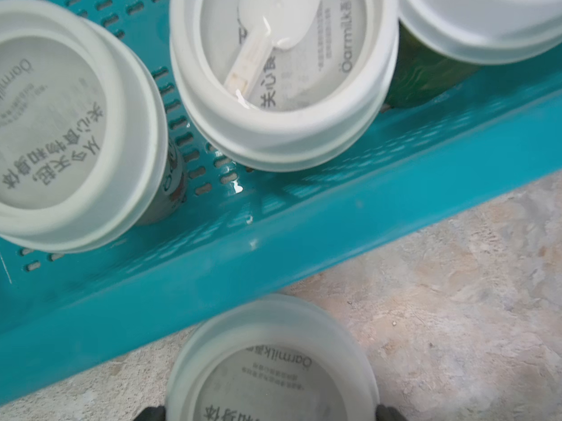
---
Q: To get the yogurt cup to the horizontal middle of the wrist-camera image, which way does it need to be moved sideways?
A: Right
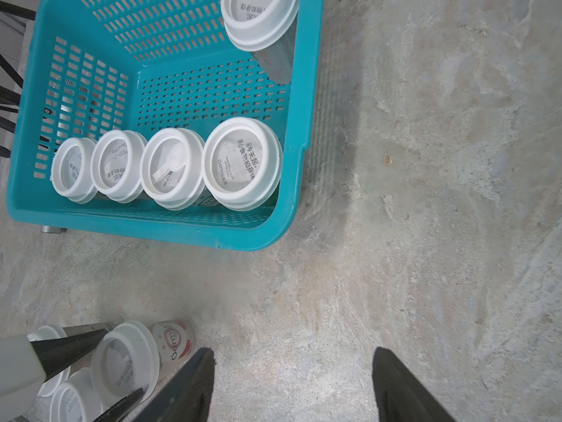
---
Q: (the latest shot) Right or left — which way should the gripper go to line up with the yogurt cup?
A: Left
